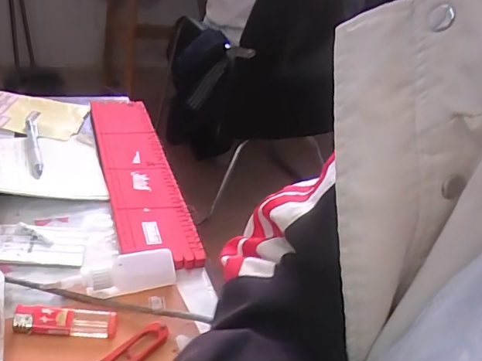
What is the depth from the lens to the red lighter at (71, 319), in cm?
38.1
